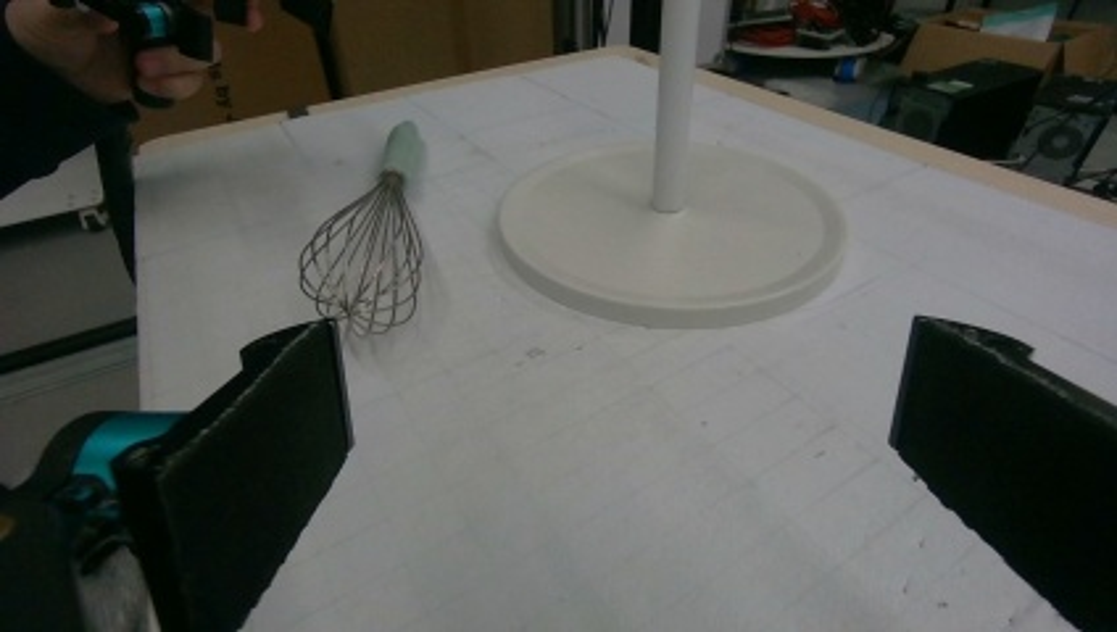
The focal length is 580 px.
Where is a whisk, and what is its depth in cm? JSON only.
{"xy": [362, 254], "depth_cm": 34.4}
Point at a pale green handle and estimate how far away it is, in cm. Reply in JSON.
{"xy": [404, 151], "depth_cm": 44.8}
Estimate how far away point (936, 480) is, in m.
0.079
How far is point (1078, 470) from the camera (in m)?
0.060
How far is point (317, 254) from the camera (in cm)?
34.6
